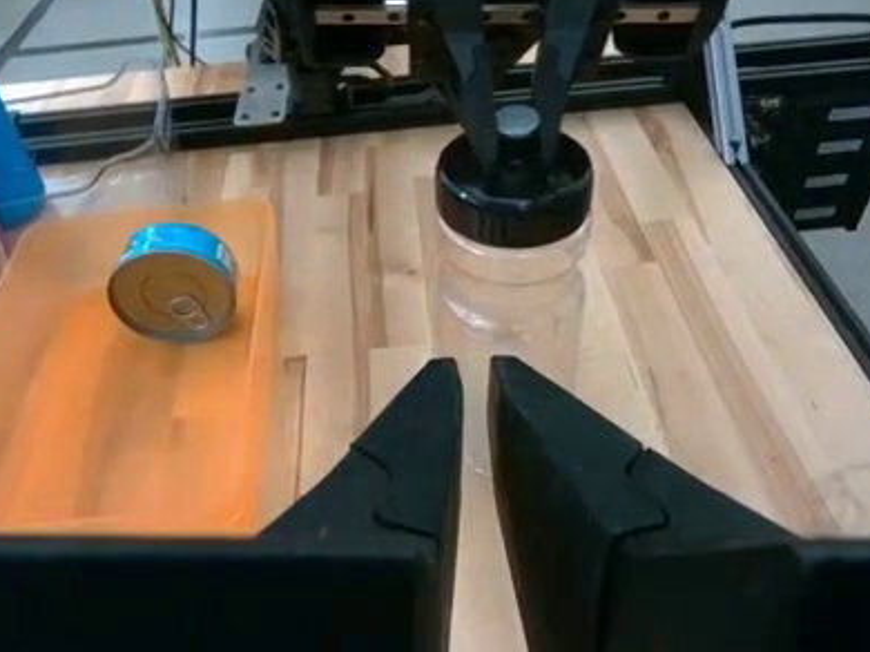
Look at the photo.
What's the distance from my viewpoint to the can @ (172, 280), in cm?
48.5 centimetres
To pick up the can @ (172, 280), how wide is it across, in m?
0.081 metres
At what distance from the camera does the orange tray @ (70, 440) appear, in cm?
46.5 centimetres
